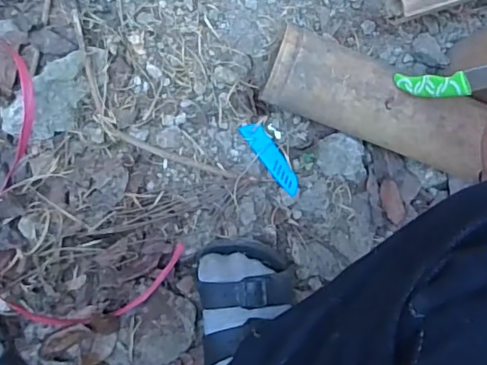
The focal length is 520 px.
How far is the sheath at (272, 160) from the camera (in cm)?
61.3
